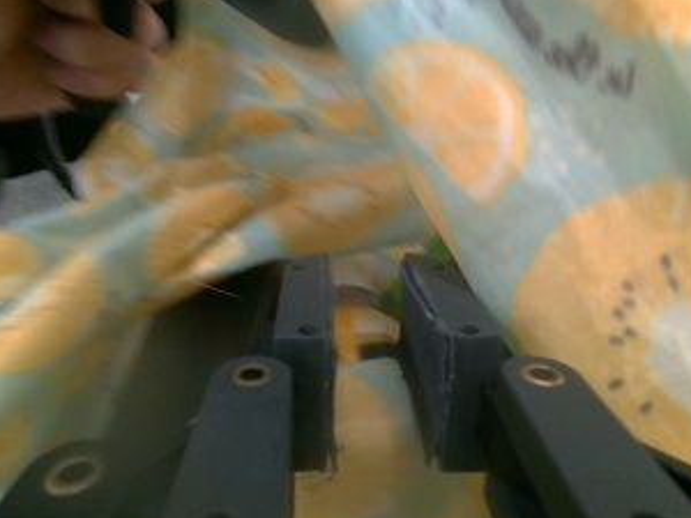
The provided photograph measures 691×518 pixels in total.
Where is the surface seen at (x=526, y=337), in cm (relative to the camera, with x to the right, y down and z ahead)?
(3.4, 1.5, 9.6)

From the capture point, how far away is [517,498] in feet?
0.222

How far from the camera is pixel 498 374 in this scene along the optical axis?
72mm

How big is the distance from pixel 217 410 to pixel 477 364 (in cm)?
3.9

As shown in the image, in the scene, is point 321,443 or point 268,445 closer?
point 268,445

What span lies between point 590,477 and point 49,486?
5.8 cm

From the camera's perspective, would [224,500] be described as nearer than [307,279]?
Yes

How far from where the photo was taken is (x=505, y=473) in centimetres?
7.1

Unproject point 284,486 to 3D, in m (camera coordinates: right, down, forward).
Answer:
(-0.006, 0.024, 0.051)

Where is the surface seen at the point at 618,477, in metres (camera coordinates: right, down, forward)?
(0.028, 0.023, 0.053)

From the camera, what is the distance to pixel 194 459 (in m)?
0.054

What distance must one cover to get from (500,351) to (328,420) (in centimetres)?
2.9

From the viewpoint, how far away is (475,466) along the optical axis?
81mm

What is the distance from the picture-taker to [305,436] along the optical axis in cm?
7.9

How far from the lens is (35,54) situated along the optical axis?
19.2 cm

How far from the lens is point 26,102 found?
0.670ft

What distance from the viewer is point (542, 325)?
0.095m

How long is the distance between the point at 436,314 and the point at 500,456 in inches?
0.92

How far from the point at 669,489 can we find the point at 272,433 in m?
0.042
